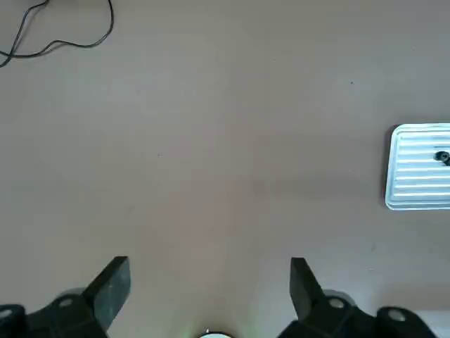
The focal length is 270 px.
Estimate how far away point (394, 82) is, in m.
0.585
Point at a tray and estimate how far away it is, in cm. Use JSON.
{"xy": [421, 177], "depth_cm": 62.6}
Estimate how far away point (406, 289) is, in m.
0.691
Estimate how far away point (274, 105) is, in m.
0.599
